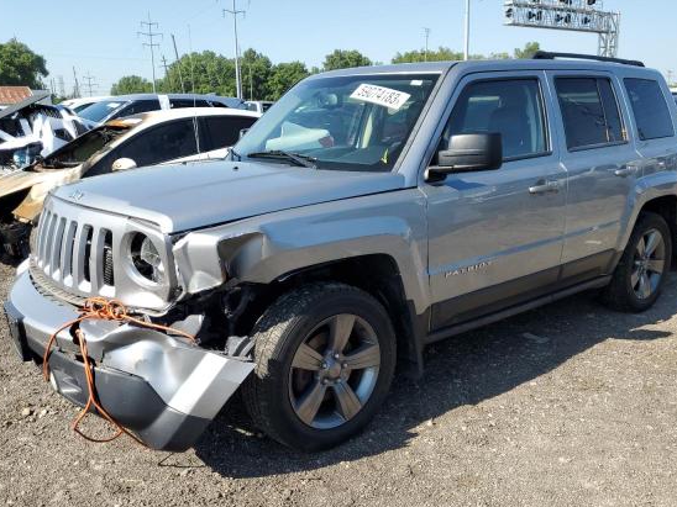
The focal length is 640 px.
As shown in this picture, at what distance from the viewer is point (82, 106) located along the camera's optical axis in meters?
14.8

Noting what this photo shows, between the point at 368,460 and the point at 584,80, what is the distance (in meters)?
3.06

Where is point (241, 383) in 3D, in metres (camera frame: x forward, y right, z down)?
(2.68, -0.40, 0.54)

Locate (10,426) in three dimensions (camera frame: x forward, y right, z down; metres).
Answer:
(3.52, -1.78, 0.94)

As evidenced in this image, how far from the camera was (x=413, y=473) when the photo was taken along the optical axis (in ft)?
9.87

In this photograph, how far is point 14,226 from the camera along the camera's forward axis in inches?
248

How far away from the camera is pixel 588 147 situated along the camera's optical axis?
4346mm

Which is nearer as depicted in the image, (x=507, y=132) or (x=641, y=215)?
(x=507, y=132)

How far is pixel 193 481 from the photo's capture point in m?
2.97

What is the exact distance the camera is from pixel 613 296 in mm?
5053

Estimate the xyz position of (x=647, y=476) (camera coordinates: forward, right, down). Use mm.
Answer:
(2944, 1455, 1051)

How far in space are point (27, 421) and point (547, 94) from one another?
3.69 meters

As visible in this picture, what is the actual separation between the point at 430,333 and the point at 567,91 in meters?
1.99

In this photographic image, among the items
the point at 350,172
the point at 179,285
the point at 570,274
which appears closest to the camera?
the point at 179,285

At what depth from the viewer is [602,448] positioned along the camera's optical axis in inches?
126

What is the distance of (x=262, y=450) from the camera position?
126 inches

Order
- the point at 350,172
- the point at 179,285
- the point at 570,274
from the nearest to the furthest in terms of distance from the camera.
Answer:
the point at 179,285 < the point at 350,172 < the point at 570,274

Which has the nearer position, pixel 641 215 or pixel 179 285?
pixel 179 285

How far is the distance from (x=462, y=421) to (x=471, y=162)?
1414mm

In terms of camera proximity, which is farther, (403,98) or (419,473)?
(403,98)

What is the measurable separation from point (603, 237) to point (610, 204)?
0.25m

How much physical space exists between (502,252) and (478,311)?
0.39m

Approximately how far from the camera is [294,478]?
2.98 metres
